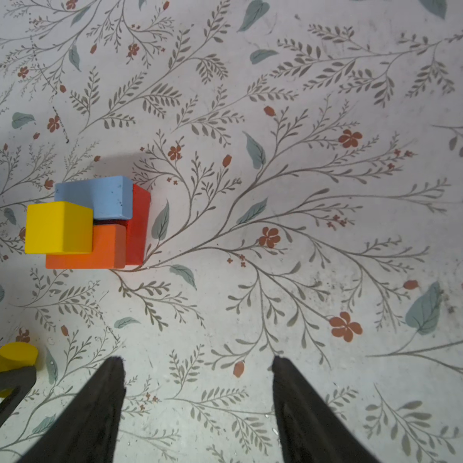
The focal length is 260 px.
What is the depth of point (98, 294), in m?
0.231
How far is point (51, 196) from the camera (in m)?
0.260
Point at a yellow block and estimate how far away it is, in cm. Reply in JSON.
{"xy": [58, 222], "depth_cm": 16.0}
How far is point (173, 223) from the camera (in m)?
0.221
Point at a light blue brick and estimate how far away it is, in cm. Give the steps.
Position in the image: (104, 195)
Opposite edges: (93, 179), (94, 218)
Apparent span = sqrt((94 - 93)**2 + (218 - 179)**2) = 39 px
Actual span ~ 2.8 cm
Depth = focal length * actual span / apparent span = 260 * 2.8 / 39 = 18.7 cm
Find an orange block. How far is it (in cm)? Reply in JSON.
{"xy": [106, 256], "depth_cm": 18.2}
